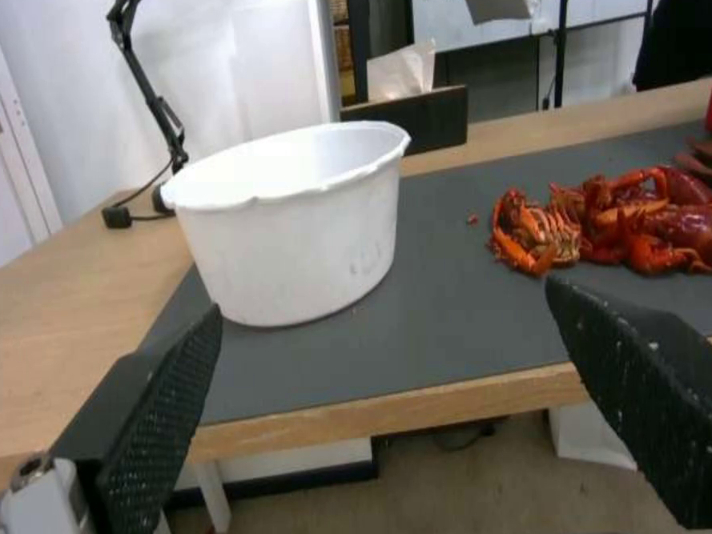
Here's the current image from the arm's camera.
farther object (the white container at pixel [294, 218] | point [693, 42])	Point [693, 42]
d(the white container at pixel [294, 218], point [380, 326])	96 mm
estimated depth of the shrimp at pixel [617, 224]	320 mm
